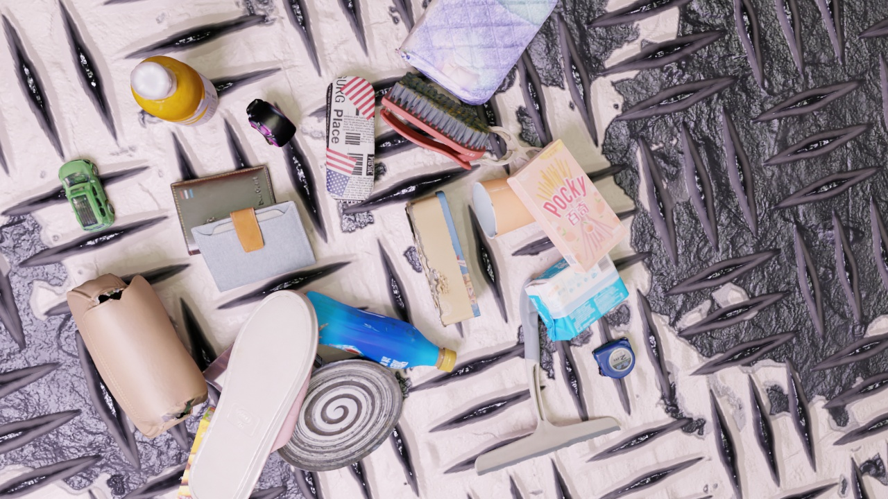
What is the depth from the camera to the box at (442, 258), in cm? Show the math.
Opposite edges: (423, 197), (461, 321)
Physical span across the line of sight ≈ 17.0 cm
Apparent span = √((461 - 423)² + (321 - 197)²) = 130 px
Focal length ≈ 640 px
Depth = focal length × physical span / apparent span = 640 × 17.0 / 130 = 83.7 cm
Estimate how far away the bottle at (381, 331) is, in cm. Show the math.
Opposite edges: (316, 315), (455, 363)
Physical span across the line of sight ≈ 19.5 cm
Apparent span = √((455 - 316)² + (363 - 315)²) = 147 px
Depth = focal length × physical span / apparent span = 640 × 19.5 / 147 = 84.9 cm
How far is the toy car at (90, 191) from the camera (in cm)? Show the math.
Opposite edges: (72, 160), (100, 230)
Physical span across the line of sight ≈ 9.3 cm
Apparent span = √((100 - 72)² + (230 - 160)²) = 75 px
Depth = focal length × physical span / apparent span = 640 × 9.3 / 75 = 79.4 cm
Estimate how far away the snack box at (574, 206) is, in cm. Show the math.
Opposite edges: (532, 158), (604, 256)
Physical span across the line of sight ≈ 15.6 cm
Apparent span = √((604 - 532)² + (256 - 158)²) = 122 px
Depth = focal length × physical span / apparent span = 640 × 15.6 / 122 = 81.8 cm
